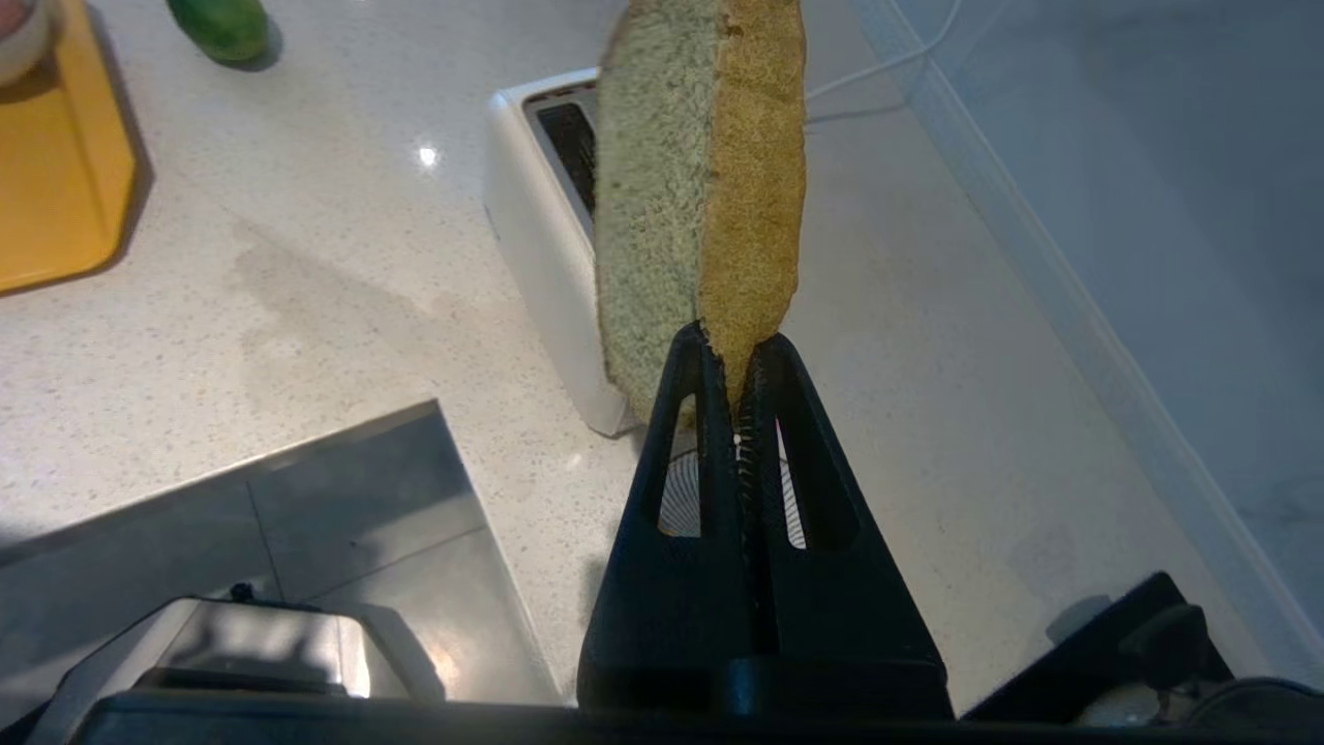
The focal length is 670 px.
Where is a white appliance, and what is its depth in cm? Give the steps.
Pixel: (540, 112)
Opposite edges: (534, 82), (572, 400)
Size in the image = sqrt((572 - 534)^2 + (400 - 82)^2) = 320 px
Physical size ≈ 22.7 cm
Distance = focal length * physical size / size in the image = 670 * 22.7 / 320 = 47.5 cm
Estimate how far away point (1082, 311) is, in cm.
69.3
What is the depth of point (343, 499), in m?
0.490
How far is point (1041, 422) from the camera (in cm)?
66.2
